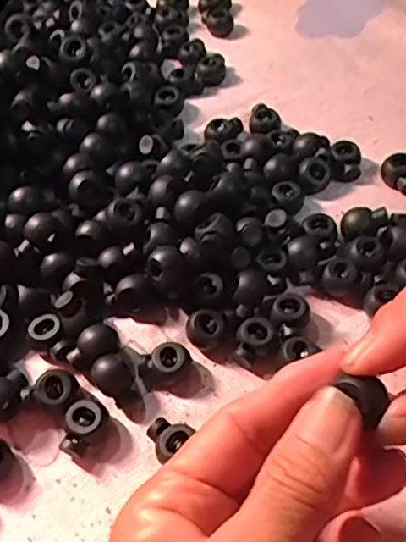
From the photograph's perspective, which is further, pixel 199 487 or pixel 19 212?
pixel 19 212

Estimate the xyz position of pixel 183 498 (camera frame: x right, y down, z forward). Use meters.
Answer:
(-0.006, 0.068, 0.171)

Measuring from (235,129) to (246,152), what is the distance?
0.089 ft

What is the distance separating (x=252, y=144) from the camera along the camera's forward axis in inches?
12.02

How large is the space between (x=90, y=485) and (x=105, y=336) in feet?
0.196

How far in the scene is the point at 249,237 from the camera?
0.267 meters

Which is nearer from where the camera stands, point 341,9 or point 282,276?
point 282,276

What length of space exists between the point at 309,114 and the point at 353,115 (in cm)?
2.5

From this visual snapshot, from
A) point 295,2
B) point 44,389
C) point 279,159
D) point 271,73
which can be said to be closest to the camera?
point 44,389

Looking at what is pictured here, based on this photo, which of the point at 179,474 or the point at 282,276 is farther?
the point at 282,276

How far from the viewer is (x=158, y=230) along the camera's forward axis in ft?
0.864

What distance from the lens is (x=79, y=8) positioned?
0.356m

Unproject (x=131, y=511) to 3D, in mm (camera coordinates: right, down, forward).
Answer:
(-22, 72, 171)

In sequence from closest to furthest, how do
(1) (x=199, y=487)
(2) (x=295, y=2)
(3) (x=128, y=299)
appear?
(1) (x=199, y=487) → (3) (x=128, y=299) → (2) (x=295, y=2)

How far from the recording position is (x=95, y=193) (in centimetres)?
28.2

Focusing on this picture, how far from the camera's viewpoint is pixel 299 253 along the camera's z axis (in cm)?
26.3

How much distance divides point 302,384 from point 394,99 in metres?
0.223

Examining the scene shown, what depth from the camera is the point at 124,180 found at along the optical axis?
0.292 meters

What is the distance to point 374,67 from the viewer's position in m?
0.364

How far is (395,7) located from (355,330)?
0.254 m

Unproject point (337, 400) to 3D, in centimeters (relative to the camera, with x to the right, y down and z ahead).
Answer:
(3.8, 3.7, 16.5)

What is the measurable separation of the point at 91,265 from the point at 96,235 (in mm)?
18

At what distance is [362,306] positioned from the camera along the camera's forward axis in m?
0.265
